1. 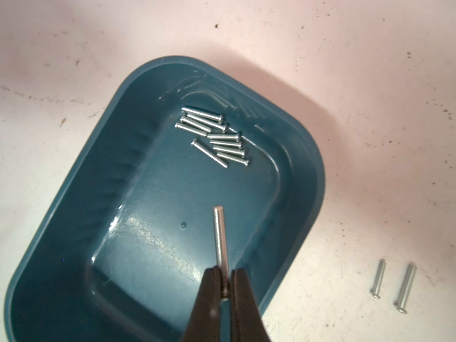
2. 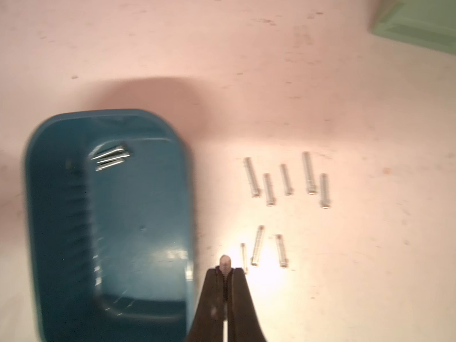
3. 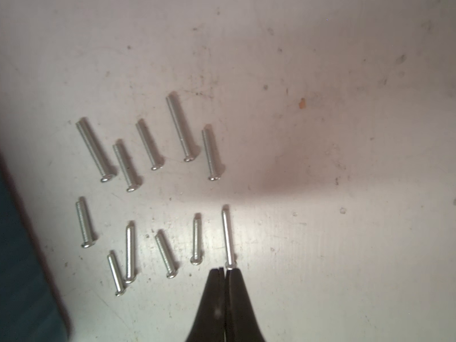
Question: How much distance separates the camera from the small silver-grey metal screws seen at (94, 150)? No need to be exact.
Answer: 14 cm

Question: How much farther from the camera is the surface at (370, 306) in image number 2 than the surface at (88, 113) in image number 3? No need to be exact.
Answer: 8 cm

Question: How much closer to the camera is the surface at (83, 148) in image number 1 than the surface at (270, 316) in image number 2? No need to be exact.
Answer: 9 cm

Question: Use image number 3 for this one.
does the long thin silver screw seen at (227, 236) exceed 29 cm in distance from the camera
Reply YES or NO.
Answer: NO

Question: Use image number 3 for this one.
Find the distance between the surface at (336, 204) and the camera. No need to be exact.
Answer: 14 cm

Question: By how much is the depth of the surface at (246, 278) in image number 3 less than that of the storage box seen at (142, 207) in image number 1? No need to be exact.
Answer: 5 cm

